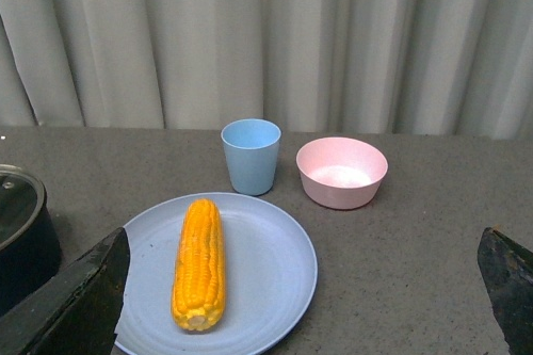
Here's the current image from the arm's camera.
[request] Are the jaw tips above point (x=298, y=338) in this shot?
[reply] Yes.
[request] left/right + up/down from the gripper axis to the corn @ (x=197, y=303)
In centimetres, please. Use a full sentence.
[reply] The alignment correction needed for the corn @ (x=197, y=303) in the tool frame is 6 cm left and 24 cm down.
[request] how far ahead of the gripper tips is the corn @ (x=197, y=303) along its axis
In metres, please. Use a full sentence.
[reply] The axial distance from the jaws to the corn @ (x=197, y=303) is 0.17 m.
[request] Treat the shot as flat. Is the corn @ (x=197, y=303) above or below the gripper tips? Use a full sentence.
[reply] In the shot, the corn @ (x=197, y=303) is below the gripper tips.
